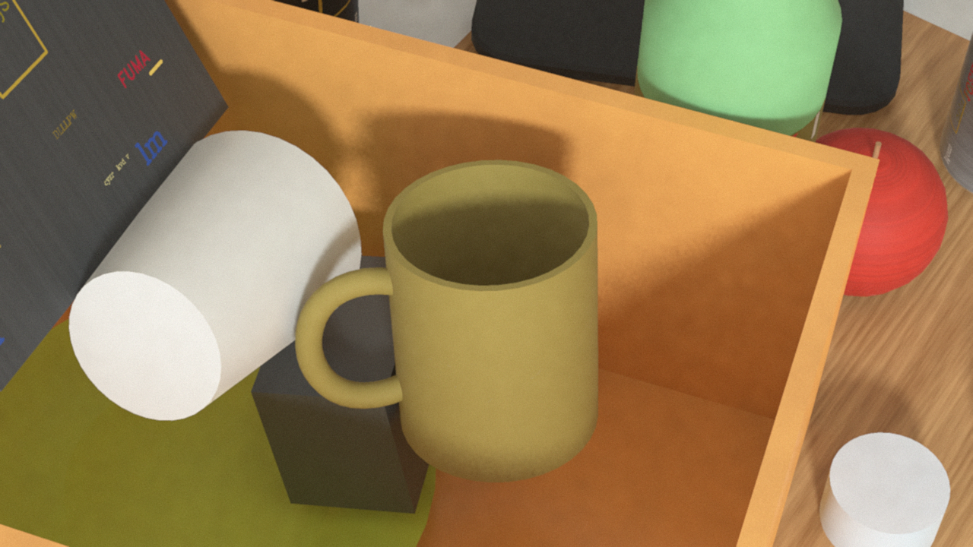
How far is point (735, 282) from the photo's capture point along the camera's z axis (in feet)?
2.565

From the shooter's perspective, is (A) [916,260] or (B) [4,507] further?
(A) [916,260]

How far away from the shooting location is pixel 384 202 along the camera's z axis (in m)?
0.820

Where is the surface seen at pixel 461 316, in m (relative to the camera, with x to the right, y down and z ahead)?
(-0.009, 0.015, 0.667)

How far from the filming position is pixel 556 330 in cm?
67.8

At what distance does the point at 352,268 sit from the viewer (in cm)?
73.2

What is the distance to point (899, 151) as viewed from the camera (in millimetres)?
853

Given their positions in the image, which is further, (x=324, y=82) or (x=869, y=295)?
(x=869, y=295)

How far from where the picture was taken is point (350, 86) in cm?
77.1

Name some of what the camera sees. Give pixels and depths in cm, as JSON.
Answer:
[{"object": "cup", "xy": [212, 274], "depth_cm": 66.3}]

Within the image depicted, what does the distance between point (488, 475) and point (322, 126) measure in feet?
0.568

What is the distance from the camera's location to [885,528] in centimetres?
78.0

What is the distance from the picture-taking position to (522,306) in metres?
0.664

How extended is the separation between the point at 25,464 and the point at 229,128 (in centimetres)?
16.6

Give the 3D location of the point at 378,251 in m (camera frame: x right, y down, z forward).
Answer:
(-0.048, -0.010, 0.848)

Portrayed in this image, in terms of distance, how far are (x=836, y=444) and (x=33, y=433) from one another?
34.7cm

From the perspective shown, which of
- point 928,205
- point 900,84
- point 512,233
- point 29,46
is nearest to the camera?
point 29,46

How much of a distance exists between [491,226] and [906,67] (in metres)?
0.342
